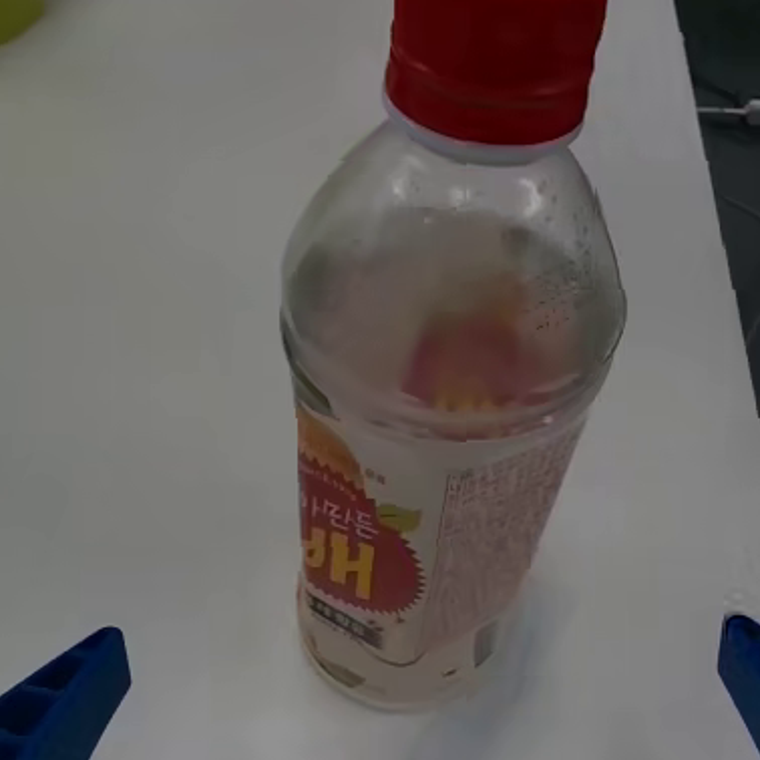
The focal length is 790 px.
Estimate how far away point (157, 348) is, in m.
0.334
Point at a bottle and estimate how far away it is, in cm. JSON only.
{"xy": [445, 330], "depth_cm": 13.2}
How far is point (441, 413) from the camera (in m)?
0.140
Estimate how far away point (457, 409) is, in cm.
13.9
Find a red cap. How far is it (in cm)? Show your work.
Pixel: (483, 23)
Edges: (394, 10), (596, 42)
Size in pixels = sqrt((596 - 394)^2 + (42 - 10)^2) = 205 px
Real size ≈ 2.9 cm
Depth = focal length * real size / size in pixels = 790 * 2.9 / 205 = 11.2 cm
